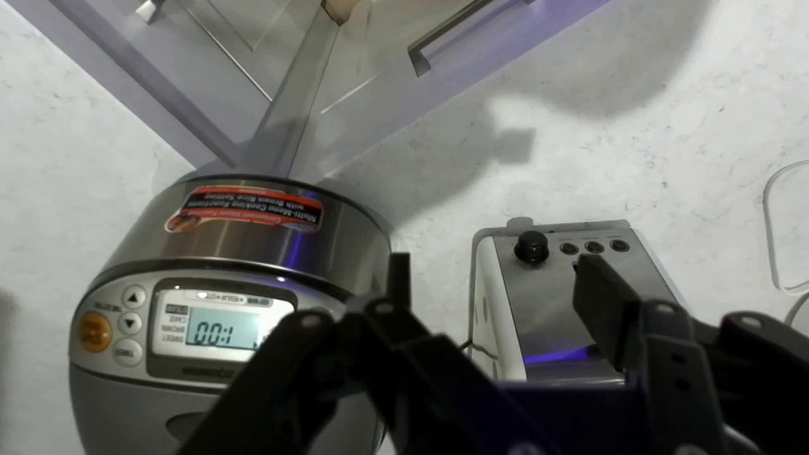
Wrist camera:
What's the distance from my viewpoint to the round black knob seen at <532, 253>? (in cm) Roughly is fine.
Around 40 cm.
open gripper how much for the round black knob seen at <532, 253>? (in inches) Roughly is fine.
It measures about 1 in.
